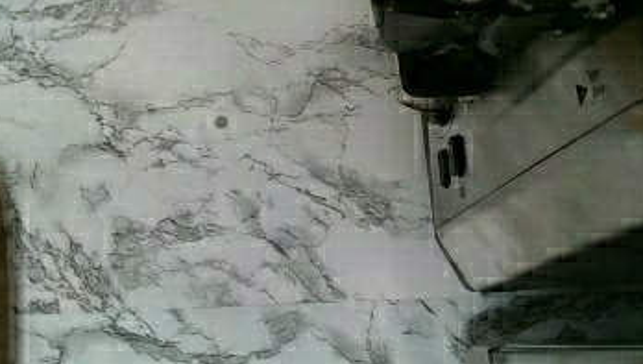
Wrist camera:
The estimated distance from the surface at column 246, row 346 to the surface at column 102, row 72 is 14.5 centimeters.
The surface at column 193, row 189 appears at a camera distance of 26.5 centimeters.
The distance from the camera to the surface at column 26, row 215 is 25.3 centimeters.
The estimated depth of the surface at column 34, row 21 from the camera is 28.0 centimeters.
The scene depth at the surface at column 102, row 72 is 27.5 centimeters.
